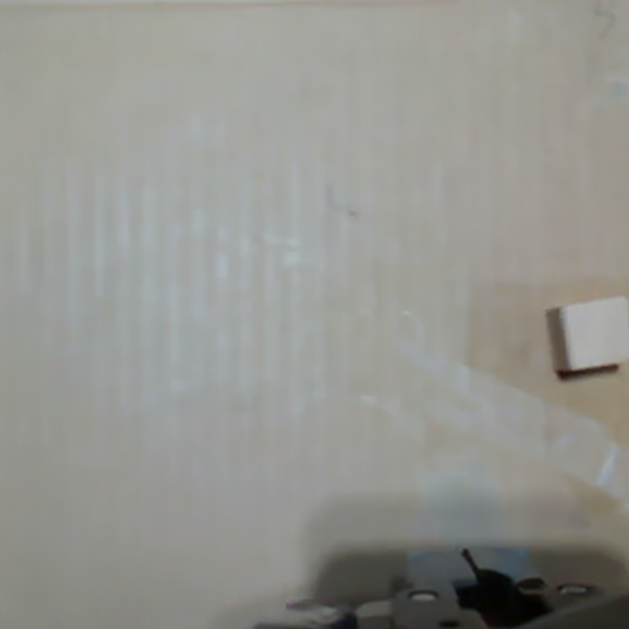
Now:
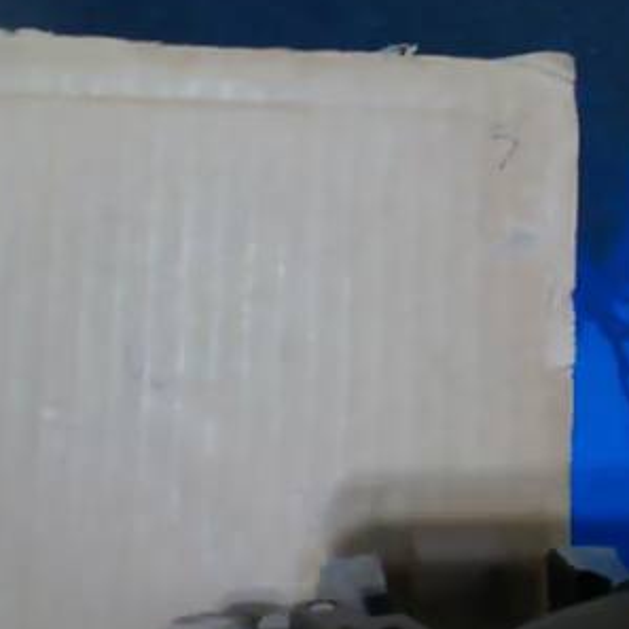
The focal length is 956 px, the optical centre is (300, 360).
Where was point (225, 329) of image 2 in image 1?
[400, 170]
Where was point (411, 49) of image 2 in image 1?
out of view
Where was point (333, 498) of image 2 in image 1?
[488, 291]
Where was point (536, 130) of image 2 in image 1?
[625, 8]
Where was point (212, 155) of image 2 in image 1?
[383, 40]
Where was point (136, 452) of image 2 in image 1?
[340, 265]
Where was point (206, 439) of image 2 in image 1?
[391, 253]
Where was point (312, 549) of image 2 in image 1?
[475, 329]
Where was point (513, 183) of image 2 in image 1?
[610, 48]
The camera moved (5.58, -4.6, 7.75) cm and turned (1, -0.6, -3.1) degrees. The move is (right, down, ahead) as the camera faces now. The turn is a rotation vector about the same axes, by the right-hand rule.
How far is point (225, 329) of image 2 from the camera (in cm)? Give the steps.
Same point in image 1: (400, 170)
Lens distortion: small
Corrected for the turn = (400, 170) rotated by (-1, 0.6, 3.1) degrees = (419, 193)
Disparity in x = 419 − 225 = 194 px
Pixels from centre = 419 − 300 = 119 px
Depth = (focal length × move right − pixels from centre × move ahead) / disparity = (956 × 5.58 − 119 × 7.75) / 194 = (5334.48 − 922.25) / 194 = 4412.23 / 194 = 22.7 cm
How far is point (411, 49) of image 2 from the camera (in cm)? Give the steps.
Same point in image 1: out of view, so can't triangulate
Estimated depth ≈ 23.1 cm
